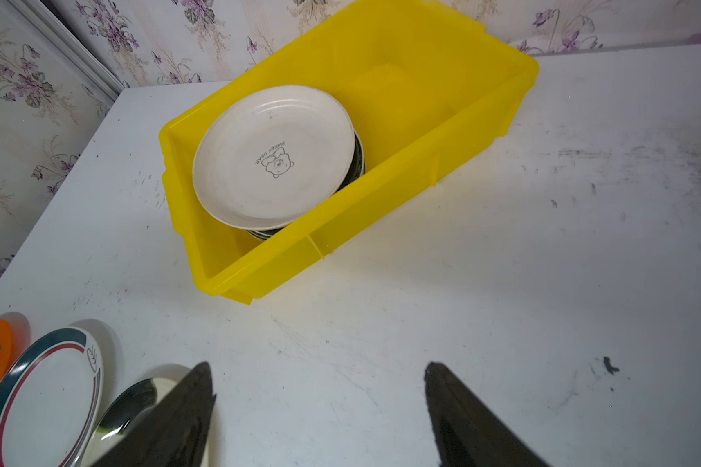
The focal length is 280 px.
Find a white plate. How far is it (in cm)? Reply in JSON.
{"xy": [274, 152], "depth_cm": 34.9}
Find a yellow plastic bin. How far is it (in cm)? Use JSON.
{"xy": [430, 84], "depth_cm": 37.9}
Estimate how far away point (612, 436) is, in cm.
20.6
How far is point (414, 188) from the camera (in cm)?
31.1
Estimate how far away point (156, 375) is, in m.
0.326
